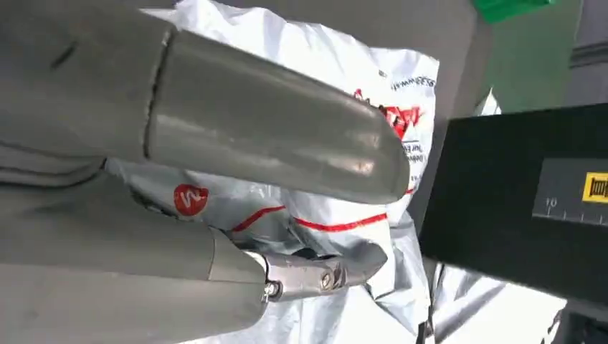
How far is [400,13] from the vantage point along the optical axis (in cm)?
26.5

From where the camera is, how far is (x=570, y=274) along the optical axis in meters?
0.201

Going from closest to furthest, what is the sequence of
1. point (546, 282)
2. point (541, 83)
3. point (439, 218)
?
point (546, 282), point (439, 218), point (541, 83)

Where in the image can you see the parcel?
(315,64)

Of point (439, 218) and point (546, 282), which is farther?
point (439, 218)

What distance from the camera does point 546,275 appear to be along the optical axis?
0.691 ft

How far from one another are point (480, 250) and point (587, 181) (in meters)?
0.086

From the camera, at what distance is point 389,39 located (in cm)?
25.9

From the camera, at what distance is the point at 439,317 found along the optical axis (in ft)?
1.072

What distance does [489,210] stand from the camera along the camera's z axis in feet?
0.835

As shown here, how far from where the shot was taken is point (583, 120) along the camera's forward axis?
221mm

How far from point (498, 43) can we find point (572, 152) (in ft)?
0.680

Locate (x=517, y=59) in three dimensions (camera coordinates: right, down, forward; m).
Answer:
(0.276, -0.150, 0.399)

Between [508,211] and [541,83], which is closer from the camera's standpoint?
[508,211]

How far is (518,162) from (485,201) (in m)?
0.039

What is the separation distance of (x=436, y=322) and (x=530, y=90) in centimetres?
34.0

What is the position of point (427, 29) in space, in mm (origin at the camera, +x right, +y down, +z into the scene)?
(114, -135, 287)

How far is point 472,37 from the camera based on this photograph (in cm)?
33.4
